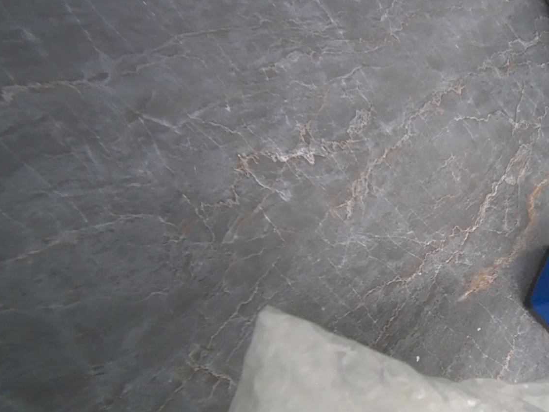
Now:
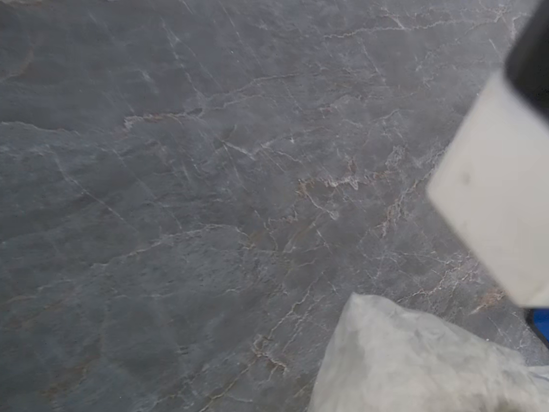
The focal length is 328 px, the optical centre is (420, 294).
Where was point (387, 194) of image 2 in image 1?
[352, 167]
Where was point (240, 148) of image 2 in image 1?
[161, 120]
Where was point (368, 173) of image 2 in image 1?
[326, 143]
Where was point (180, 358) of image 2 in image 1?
[93, 379]
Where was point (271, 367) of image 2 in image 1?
[212, 381]
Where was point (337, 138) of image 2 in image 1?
[286, 104]
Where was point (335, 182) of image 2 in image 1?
[285, 156]
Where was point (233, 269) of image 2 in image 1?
[157, 267]
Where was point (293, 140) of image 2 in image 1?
[229, 108]
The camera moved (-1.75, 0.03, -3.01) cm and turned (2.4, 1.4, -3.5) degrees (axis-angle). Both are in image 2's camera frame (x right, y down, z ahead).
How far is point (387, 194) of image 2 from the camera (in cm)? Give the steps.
Match in image 1: (352, 167)
Lens distortion: small, but non-square pixels can throw off triangulation
Estimated depth ≈ 21.7 cm
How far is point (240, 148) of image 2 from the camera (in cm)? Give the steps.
Match in image 1: (161, 120)
Lens distortion: small, but non-square pixels can throw off triangulation
Estimated depth ≈ 17.5 cm
